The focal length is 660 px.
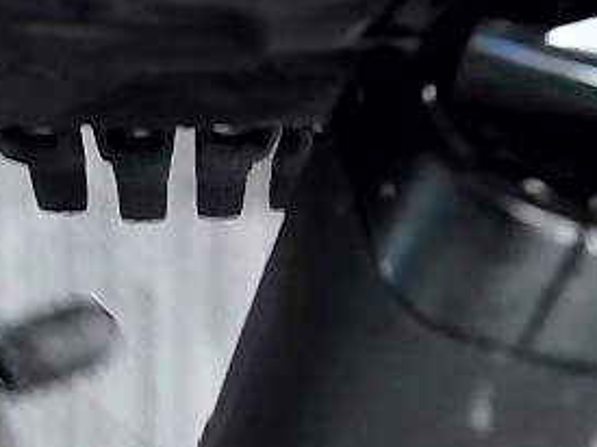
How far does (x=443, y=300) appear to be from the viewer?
49mm

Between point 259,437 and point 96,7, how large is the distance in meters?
0.04

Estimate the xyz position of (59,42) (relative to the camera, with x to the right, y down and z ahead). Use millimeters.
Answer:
(-20, -15, 56)

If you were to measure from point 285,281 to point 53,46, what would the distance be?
0.095 ft

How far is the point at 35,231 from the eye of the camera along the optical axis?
1.870ft

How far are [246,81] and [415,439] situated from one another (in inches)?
1.51

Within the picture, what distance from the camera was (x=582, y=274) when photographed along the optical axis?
0.05 meters

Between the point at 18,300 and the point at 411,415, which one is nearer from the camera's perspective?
the point at 411,415

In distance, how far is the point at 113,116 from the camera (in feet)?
0.27

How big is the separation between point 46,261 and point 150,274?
96mm

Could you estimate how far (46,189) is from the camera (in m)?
0.15

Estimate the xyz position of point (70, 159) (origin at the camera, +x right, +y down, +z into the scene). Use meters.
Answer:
(-0.048, -0.014, 0.136)

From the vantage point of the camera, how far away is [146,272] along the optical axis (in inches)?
23.50

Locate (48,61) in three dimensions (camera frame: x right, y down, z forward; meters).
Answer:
(-0.023, -0.015, 0.062)

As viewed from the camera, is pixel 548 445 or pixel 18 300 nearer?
pixel 548 445

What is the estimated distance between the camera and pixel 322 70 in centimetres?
6.5

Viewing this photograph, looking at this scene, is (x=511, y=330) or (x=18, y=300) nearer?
(x=511, y=330)

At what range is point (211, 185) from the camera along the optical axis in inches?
5.97

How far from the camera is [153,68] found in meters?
0.06
